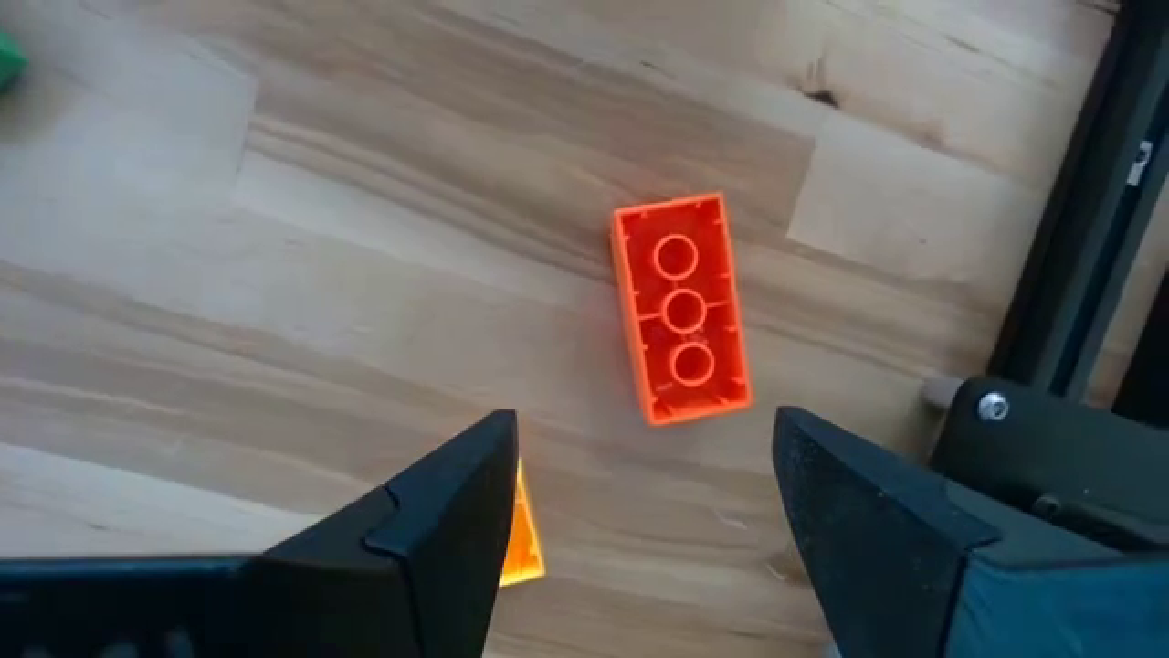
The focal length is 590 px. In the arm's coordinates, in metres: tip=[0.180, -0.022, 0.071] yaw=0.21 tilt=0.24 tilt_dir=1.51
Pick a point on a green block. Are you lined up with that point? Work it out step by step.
Green block: at (13, 61)
Spot straight below the gripper: (609, 354)
Gap right in the picture: about -0.166 m
Gap up in the picture: about 0.085 m
Picture right, in the arm's axes = (cos(yaw), sin(yaw)) = (cos(0.21), sin(0.21)) = (0.978, 0.208)
Picture up, in the arm's axes = (-sin(yaw), cos(yaw)) = (-0.208, 0.978)
Move = gap right * picture right + gap up * picture up = -0.166 * (0.978, 0.208) + 0.085 * (-0.208, 0.978) = (-0.180, 0.049) m
Goal = tip + move = (0.180, -0.022) + (-0.180, 0.049) = (0.000, 0.027) m
Distance to move = sqrt((-0.180)^2 + 0.049^2) = 0.187 m
Lined up (within 0.02 m)? 0.187 >= 0.02, so no
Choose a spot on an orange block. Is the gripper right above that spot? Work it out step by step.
Orange block: at (671, 236)
Spot straight below the gripper: (609, 354)
Gap right in the picture: about 0.016 m
Gap up in the picture: about 0.037 m
Picture right, in the arm's axes = (cos(yaw), sin(yaw)) = (cos(0.21), sin(0.21)) = (0.978, 0.208)
Picture up, in the arm's axes = (-sin(yaw), cos(yaw)) = (-0.208, 0.978)
Move = gap right * picture right + gap up * picture up = 0.016 * (0.978, 0.208) + 0.037 * (-0.208, 0.978) = (0.008, 0.040) m
Goal = tip + move = (0.180, -0.022) + (0.008, 0.040) = (0.188, 0.018) m
Distance to move = sqrt(0.008^2 + 0.040^2) = 0.041 m
Lined up (within 0.02 m)? 0.041 >= 0.02, so no
